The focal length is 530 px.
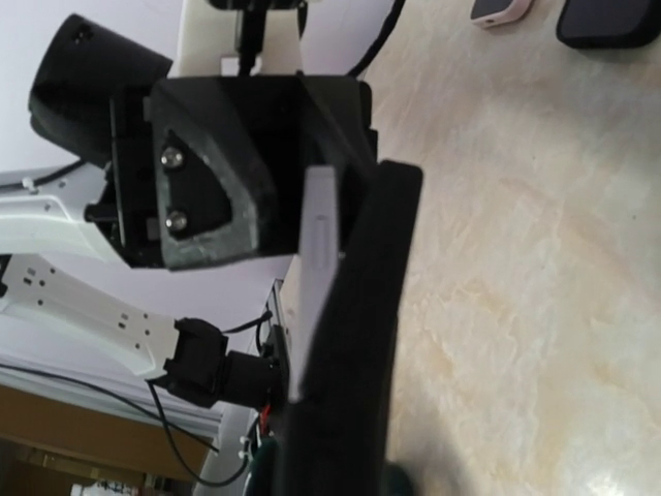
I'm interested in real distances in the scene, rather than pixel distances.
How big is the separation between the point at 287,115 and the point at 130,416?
0.793m

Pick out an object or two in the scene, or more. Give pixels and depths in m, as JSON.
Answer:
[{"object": "phone case", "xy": [610, 23], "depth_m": 0.229}]

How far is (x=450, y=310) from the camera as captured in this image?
12.74 inches

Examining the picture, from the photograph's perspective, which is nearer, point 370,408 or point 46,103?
point 370,408

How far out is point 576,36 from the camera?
25.4cm

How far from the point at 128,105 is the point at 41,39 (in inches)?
22.73

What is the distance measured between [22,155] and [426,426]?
0.660 metres

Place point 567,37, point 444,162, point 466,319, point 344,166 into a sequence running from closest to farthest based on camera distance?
point 344,166, point 567,37, point 466,319, point 444,162

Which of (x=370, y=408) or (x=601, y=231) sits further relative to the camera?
(x=601, y=231)

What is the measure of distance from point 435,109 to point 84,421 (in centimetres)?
153.5

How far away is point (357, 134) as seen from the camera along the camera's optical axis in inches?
5.84

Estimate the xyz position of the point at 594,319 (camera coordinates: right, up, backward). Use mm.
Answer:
(116, -31, -211)

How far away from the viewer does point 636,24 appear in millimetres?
212

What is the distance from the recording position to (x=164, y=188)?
0.170m

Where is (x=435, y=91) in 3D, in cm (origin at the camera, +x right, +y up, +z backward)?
(9.5, 13.6, -44.3)

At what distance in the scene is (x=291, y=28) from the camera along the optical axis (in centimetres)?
20.2

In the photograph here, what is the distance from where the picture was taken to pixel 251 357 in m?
0.616

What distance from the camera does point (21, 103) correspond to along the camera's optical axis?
649 mm
